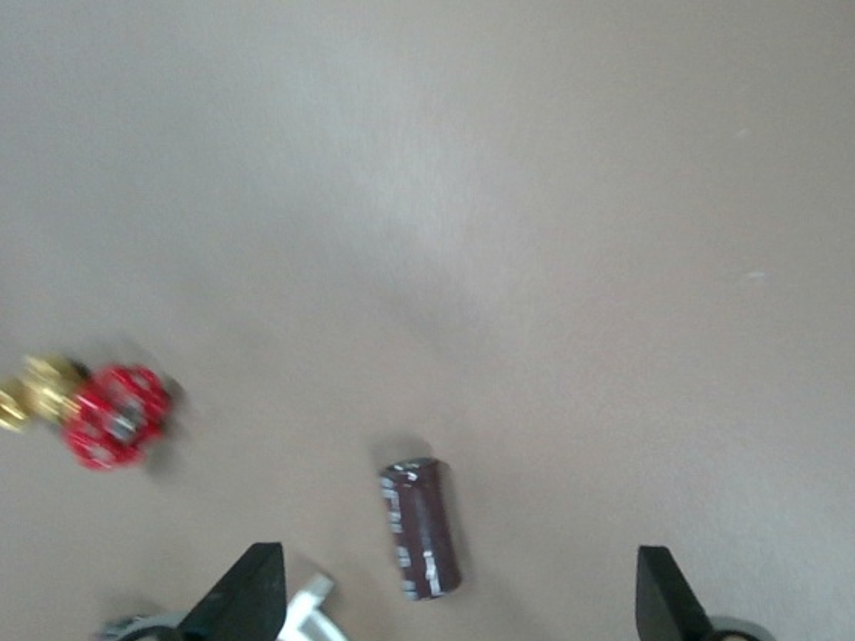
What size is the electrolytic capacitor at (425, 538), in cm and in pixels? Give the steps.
Actual size: about 6.4 cm
Opposite edges: (408, 459), (438, 596)
Size in pixels = sqrt((438 - 408)^2 + (596 - 459)^2) = 140 px
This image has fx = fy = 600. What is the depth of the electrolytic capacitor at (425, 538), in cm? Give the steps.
Distance = focal length * actual size / size in pixels = 600 * 6.4 / 140 = 27.4 cm
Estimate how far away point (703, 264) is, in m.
0.29
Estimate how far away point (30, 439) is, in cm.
31.4
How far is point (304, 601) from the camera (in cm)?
28.3
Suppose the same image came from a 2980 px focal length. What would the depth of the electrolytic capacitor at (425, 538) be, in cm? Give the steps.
Distance = focal length * actual size / size in pixels = 2980 * 6.4 / 140 = 136.2 cm
